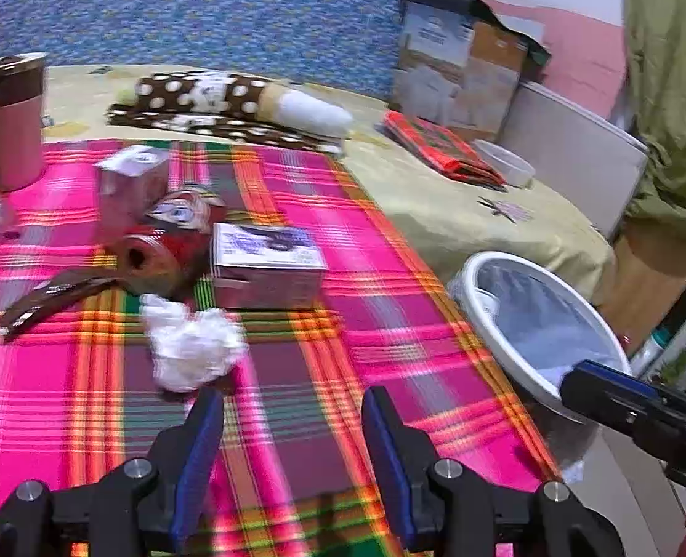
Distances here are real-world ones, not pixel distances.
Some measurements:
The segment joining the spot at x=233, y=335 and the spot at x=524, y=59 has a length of 1.537 m.
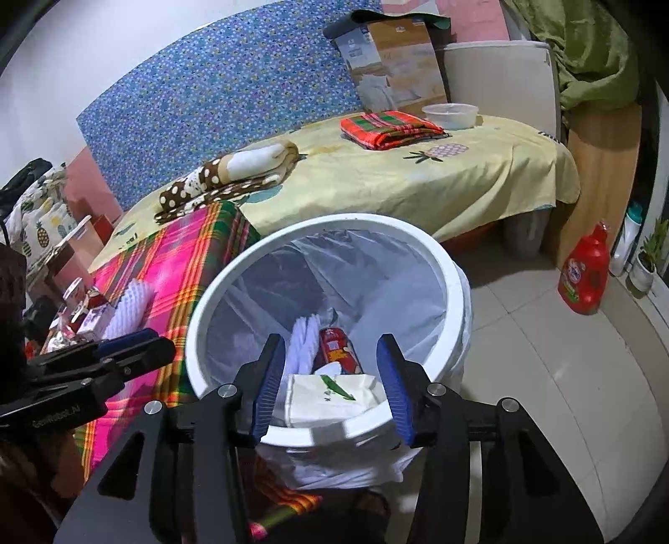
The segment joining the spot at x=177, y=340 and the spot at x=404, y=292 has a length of 0.234 m.
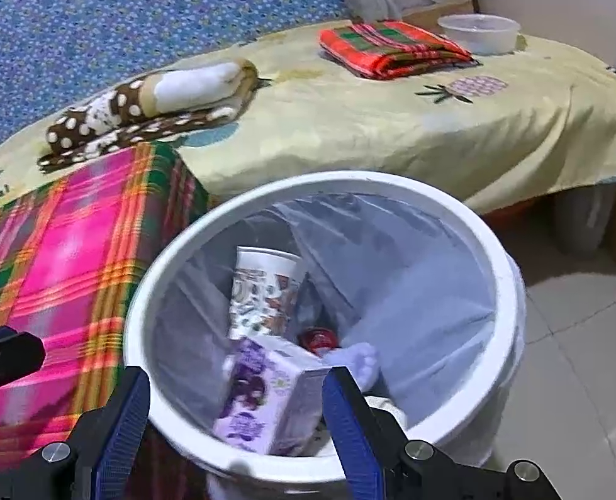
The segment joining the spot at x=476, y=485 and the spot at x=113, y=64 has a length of 1.556 m.
